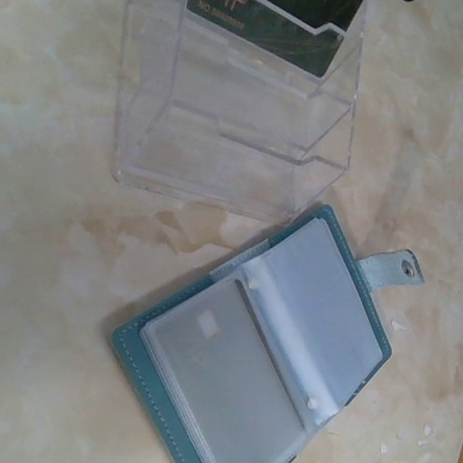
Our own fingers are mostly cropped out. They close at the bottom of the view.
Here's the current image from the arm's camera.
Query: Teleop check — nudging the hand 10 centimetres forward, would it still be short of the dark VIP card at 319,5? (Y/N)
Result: Y
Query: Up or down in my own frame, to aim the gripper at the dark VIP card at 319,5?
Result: up
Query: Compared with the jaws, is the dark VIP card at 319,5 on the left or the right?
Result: right
